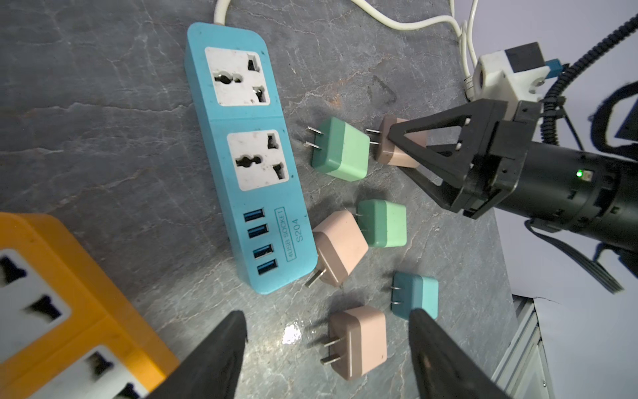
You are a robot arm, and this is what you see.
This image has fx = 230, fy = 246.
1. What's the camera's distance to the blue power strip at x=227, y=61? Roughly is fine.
Approximately 14 cm.
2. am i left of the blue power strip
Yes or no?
no
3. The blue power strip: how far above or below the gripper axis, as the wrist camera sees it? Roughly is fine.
Approximately 9 cm up.
